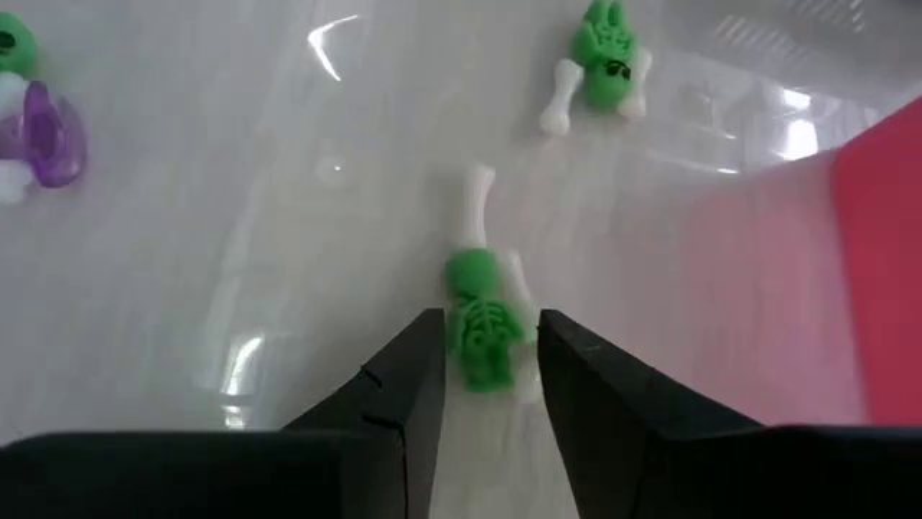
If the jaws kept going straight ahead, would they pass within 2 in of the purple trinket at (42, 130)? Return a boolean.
False
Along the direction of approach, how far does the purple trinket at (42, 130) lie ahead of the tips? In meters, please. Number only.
0.008
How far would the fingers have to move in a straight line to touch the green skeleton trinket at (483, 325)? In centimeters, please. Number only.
0.6
